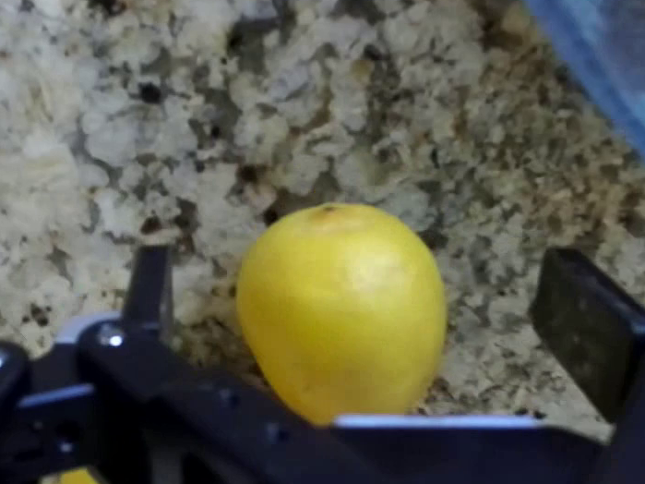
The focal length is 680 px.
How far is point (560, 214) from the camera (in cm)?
21.4
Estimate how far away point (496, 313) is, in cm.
22.5
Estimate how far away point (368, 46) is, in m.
0.19
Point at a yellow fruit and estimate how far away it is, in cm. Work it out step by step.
Location: (340, 292)
Edges: (242, 327), (443, 296)
Size in pixels = √((443 − 242)² + (327 − 296)²) = 203 px
Actual size ≈ 5.2 cm
Distance from the camera = focal length × actual size ÷ size in pixels = 680 × 5.2 ÷ 203 = 17.4 cm
